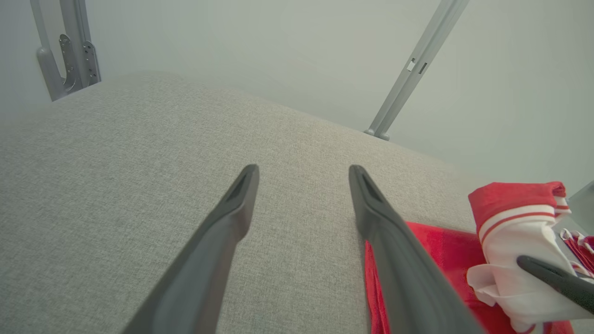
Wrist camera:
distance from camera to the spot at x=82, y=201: 0.185 meters
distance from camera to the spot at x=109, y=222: 0.180 meters
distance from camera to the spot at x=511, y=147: 0.797 meters
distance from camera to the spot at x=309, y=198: 0.262 meters
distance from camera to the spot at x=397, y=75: 0.671 meters
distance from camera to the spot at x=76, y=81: 0.650 meters
